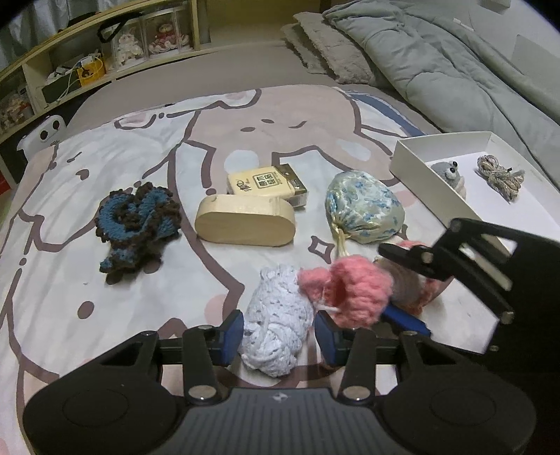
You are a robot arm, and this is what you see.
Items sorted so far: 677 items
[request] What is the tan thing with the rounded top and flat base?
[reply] It is a plain tan block shaped like a low arch.
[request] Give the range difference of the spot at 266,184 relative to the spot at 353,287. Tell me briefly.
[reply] It's 11.9 cm farther away.
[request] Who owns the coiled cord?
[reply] I can't tell who owns it from the photo.
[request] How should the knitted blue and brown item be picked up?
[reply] Grip it gently around its thickest part so the yarn doesn't snag or stretch.
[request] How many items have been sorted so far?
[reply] 677 items
